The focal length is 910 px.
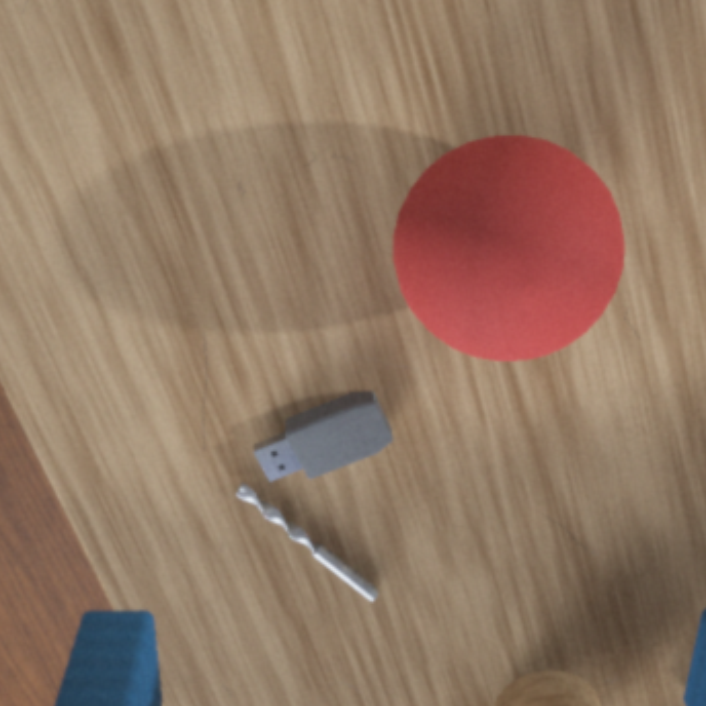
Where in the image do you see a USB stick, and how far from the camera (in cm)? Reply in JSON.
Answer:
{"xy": [327, 438], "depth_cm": 27.4}

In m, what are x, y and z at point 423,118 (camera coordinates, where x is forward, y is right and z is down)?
(0.242, 0.019, -0.064)

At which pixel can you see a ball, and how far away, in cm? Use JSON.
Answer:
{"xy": [507, 247], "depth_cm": 20.1}

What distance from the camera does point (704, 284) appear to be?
0.875 ft

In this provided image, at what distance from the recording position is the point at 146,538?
0.982 feet

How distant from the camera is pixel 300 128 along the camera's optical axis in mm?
242

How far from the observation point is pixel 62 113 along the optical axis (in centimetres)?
23.8

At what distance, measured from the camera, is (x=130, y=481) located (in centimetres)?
28.9

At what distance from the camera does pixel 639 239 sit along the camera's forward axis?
26.0 cm

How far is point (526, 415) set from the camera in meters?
0.28

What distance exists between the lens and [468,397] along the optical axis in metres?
0.28
